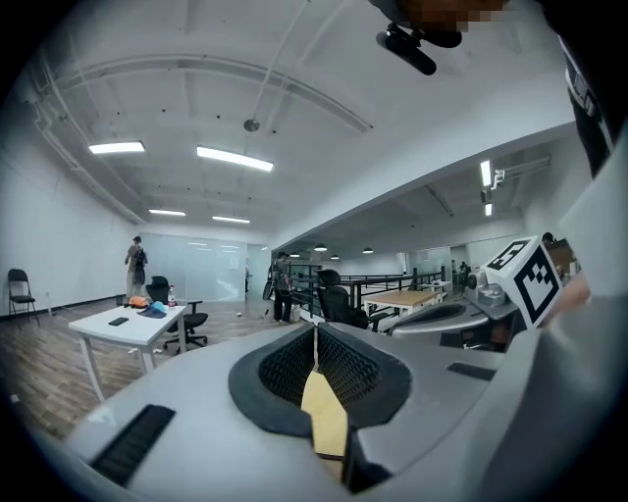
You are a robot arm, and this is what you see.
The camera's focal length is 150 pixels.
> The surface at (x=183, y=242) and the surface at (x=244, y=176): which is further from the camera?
My answer is the surface at (x=183, y=242).
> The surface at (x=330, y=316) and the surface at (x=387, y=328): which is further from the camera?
My answer is the surface at (x=387, y=328).
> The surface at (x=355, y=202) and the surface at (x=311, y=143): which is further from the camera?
My answer is the surface at (x=311, y=143).
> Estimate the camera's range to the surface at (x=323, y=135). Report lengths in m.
Roughly 2.47 m.
